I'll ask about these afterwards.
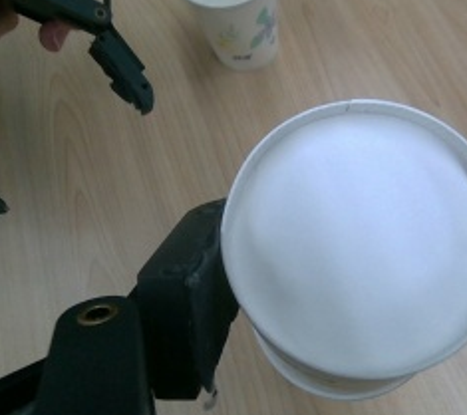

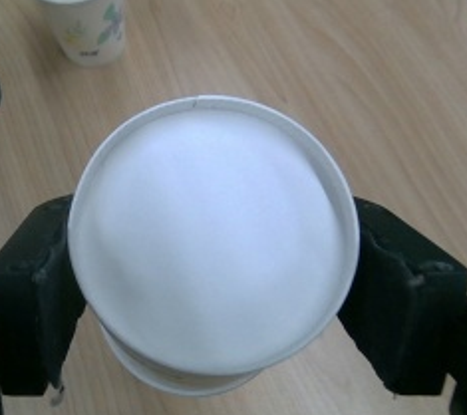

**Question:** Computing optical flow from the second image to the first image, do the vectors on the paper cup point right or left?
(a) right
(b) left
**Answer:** (a)

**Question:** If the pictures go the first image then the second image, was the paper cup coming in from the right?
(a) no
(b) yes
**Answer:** (b)

